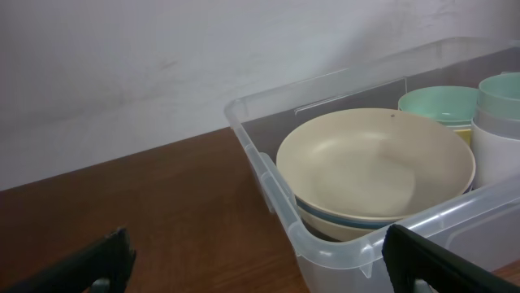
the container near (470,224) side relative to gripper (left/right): right
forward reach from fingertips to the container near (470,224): 4.3 centimetres
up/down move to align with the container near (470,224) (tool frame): down by 3.2 centimetres
